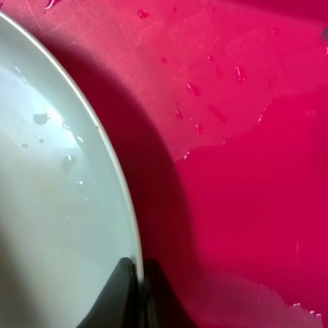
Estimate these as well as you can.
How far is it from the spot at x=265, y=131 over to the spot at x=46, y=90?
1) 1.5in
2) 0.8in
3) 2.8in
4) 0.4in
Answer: 3
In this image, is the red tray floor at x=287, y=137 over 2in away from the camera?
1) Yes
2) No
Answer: 1
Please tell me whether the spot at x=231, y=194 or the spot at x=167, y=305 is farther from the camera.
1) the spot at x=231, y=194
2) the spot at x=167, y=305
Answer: 1
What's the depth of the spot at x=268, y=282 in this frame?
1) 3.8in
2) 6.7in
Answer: 1
